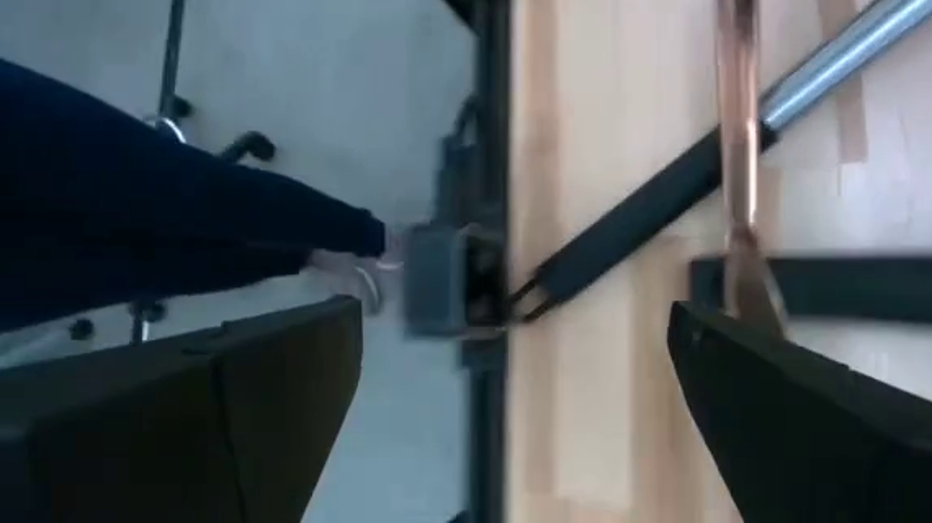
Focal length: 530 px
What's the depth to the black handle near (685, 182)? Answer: ~20.8 centimetres
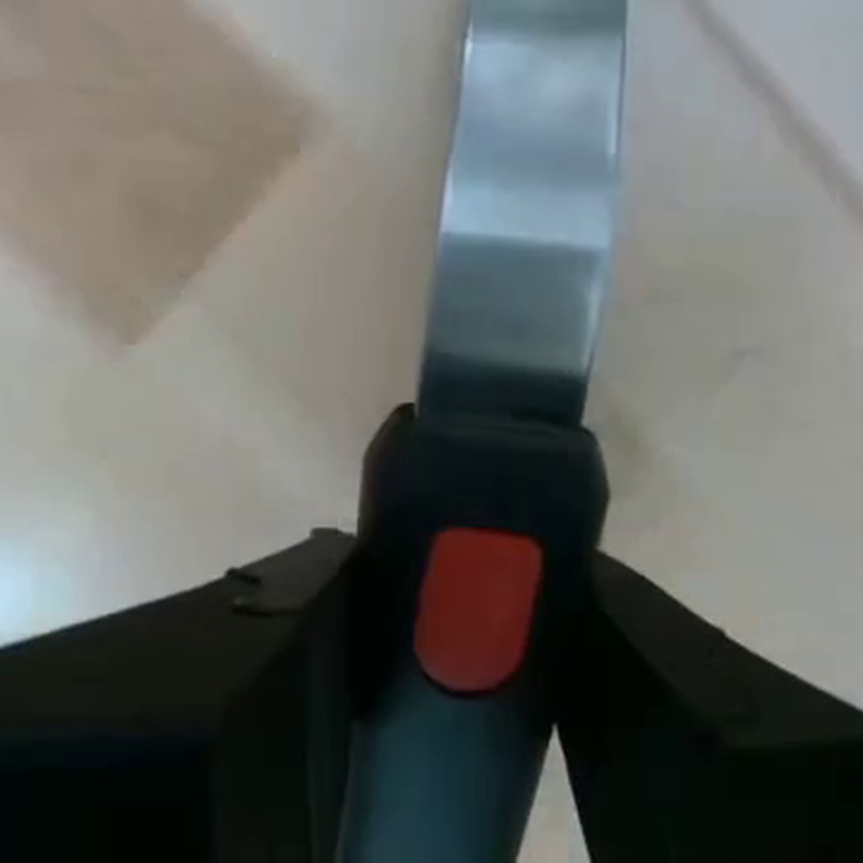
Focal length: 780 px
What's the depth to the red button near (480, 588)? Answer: ~8.1 centimetres
